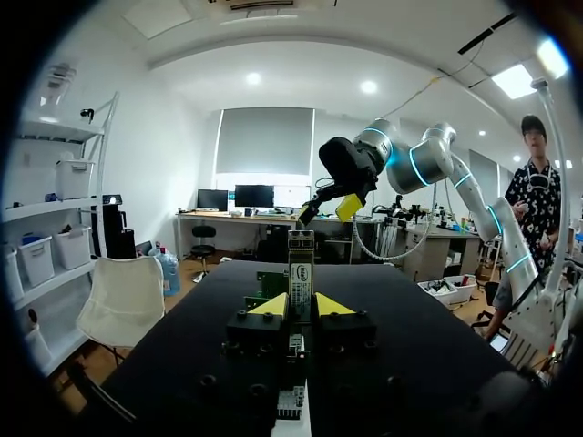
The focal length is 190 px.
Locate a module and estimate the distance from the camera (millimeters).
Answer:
(301, 259), 116 millimeters

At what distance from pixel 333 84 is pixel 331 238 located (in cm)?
217.9

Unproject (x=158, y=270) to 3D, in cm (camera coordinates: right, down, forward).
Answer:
(-80.0, 27.1, 83.5)

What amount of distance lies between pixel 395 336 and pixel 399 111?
3313 millimetres

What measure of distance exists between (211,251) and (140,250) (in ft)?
2.82

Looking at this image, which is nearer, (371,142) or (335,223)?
(371,142)

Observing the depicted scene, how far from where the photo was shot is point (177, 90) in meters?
1.87

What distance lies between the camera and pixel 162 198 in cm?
208.0

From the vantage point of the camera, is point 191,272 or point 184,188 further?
point 184,188

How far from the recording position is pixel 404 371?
0.665ft

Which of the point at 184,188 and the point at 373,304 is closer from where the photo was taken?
the point at 373,304

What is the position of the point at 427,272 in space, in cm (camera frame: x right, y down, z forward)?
(135.7, 53.3, 167.2)

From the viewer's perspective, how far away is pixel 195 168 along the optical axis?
9.317 feet

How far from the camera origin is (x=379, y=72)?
162.9 cm

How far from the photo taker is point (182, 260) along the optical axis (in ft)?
8.22

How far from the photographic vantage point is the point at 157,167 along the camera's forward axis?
1.89 meters

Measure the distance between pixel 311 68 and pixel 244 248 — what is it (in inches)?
112.09

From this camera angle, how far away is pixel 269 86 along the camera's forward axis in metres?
2.23
